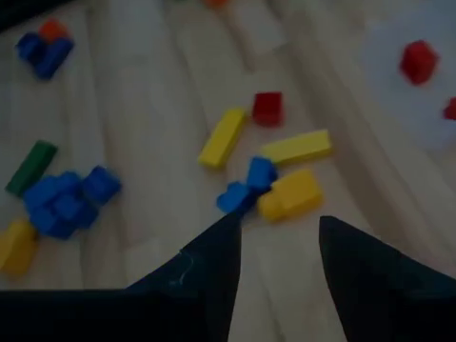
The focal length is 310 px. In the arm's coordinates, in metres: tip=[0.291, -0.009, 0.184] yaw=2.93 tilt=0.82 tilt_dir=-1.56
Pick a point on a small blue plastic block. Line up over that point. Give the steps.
Small blue plastic block: pixel (263, 175)
Where the gripper would land: (316, 280)
Error right in the image ≈ -0.042 m
Error up in the image ≈ 0.094 m
Image right, in the arm's axes = (cos(yaw), sin(yaw)) = (cos(2.93), sin(2.93)) = (-0.978, 0.210)
Image up, in the arm's axes = (-sin(yaw), cos(yaw)) = (-0.210, -0.978)
Move = error right × image right + error up × image up = -0.042 × (-0.978, 0.210) + 0.094 × (-0.210, -0.978) = (0.021, -0.101) m
Goal = tip + move = (0.291, -0.009) + (0.021, -0.101) = (0.312, -0.110) m
Distance to move = √(0.021² + (-0.101)²) = 0.103 m
Lined up already (within 0.02 m)? 0.103 ≥ 0.02, so no
